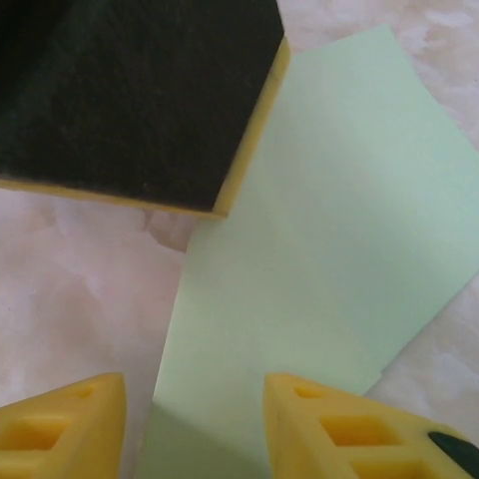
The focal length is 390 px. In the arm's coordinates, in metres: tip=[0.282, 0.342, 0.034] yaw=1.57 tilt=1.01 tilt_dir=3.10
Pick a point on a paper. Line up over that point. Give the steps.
Paper: at (369, 212)
Where the gripper would land: (191, 406)
Error right in the image ~ 0.066 m
Error up in the image ~ 0.066 m
Image right, in the arm's axes = (cos(yaw), sin(yaw)) = (cos(1.57), sin(1.57)) = (0.001, 1.000)
Image up, in the arm's axes = (-sin(yaw), cos(yaw)) = (-1.000, 0.001)
Move = error right * image right + error up * image up = 0.066 * (0.001, 1.000) + 0.066 * (-1.000, 0.001) = (-0.066, 0.066) m
New position = tip + move = (0.282, 0.342) + (-0.066, 0.066) = (0.216, 0.408) m
Distance to move = sqrt((-0.066)**2 + 0.066**2) = 0.093 m
Already lined up (within 0.02 m)? 0.093 >= 0.02, so no
